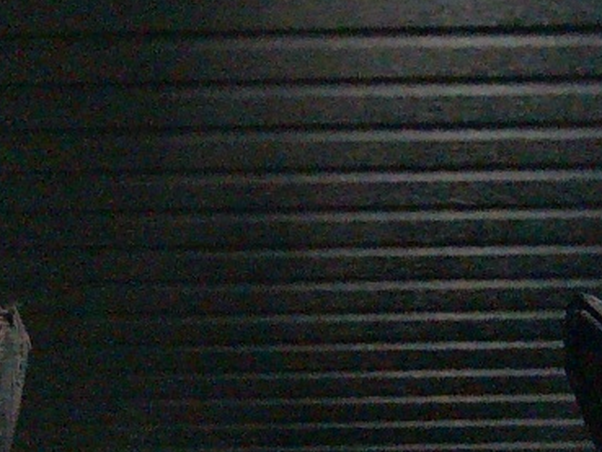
1. I'd like to know which is nearer the camera: the spot at pixel 420,273 or the spot at pixel 216,84.
A: the spot at pixel 216,84
B: the spot at pixel 420,273
A: the spot at pixel 216,84
2. I'd like to know which is nearer the camera: the spot at pixel 501,193 or the spot at pixel 198,26.
A: the spot at pixel 501,193
B: the spot at pixel 198,26
B: the spot at pixel 198,26
3. I'd like to know which is nearer the camera: the spot at pixel 90,183 or the spot at pixel 101,13.
A: the spot at pixel 90,183
B: the spot at pixel 101,13
B: the spot at pixel 101,13
4. I'd like to know which is nearer the camera: the spot at pixel 121,283 or the slats at 315,110.
A: the slats at 315,110
B: the spot at pixel 121,283
A: the slats at 315,110
5. The spot at pixel 420,273 is how far from the spot at pixel 501,193?
A: 3.4 cm
B: 6.0 cm
B: 6.0 cm
6. What is the true 3D distance from the spot at pixel 101,13 to the slats at 315,110?
A: 10.5 cm
B: 18.0 cm
A: 10.5 cm
